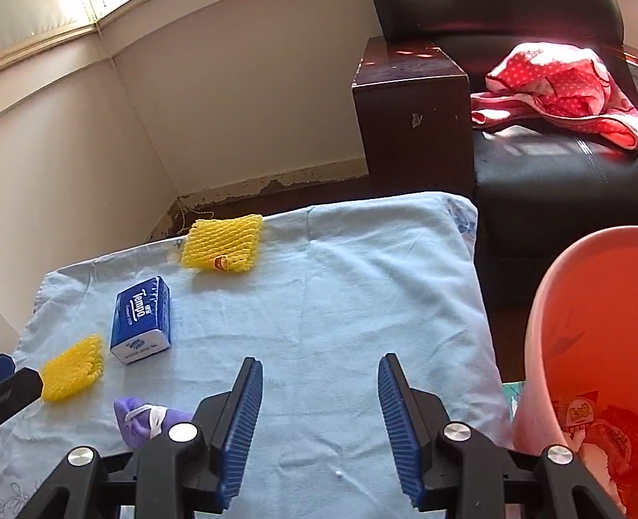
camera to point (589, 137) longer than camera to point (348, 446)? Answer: Yes
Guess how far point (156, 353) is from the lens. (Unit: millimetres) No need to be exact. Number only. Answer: 279
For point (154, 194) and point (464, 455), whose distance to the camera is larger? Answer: point (154, 194)
